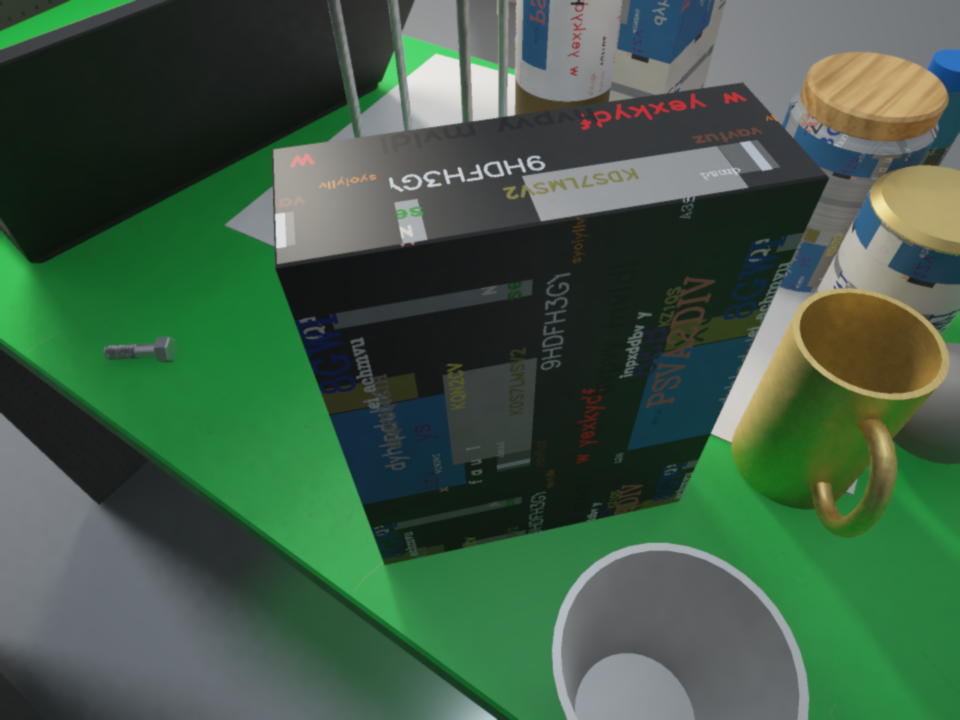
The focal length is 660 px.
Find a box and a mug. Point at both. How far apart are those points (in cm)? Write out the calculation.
Box: at (536, 303), depth ≈ 21.6 cm
Mug: at (832, 417), depth ≈ 30.1 cm
Gap in the image plane ≈ 14.9 cm
Depth gap = 30.1 - 21.6 = 8.5 cm
Straight-line distance = √(gap in the image plane² + depth gap²) = √(14.9² + 8.5²) = 17.2 cm
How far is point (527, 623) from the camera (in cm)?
33.1
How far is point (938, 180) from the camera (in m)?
0.365
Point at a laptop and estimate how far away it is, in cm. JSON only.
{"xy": [164, 103], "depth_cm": 43.8}
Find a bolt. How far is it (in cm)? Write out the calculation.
Pixel: (147, 350)
Opposite edges: (104, 350), (177, 350)
Span in the image = 177 - 104 = 73 px
Physical span ≈ 4.7 cm
Depth = focal length × physical span / span in the image = 660 × 4.7 / 73 = 42.5 cm
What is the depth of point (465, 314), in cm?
21.3
